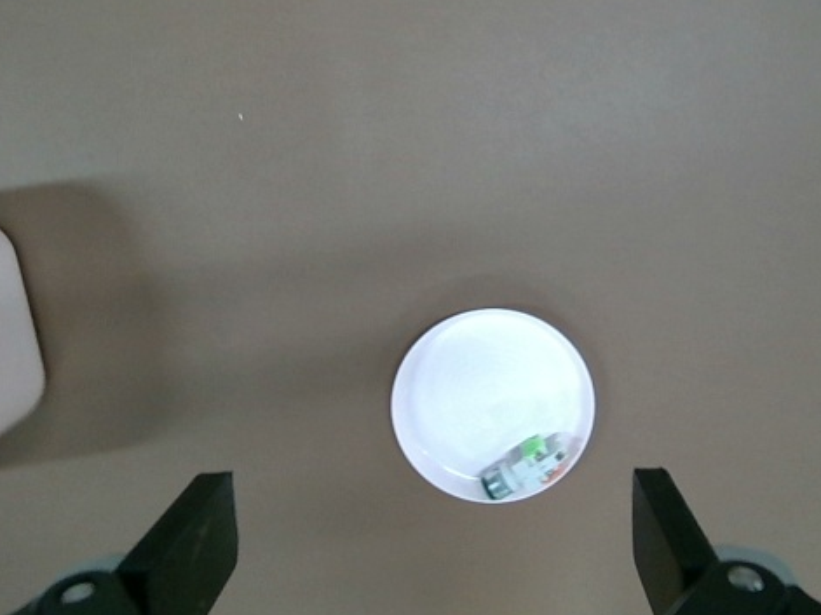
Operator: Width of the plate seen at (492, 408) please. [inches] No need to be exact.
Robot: ~7 inches
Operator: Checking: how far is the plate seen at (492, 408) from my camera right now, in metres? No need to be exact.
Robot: ~0.63 metres
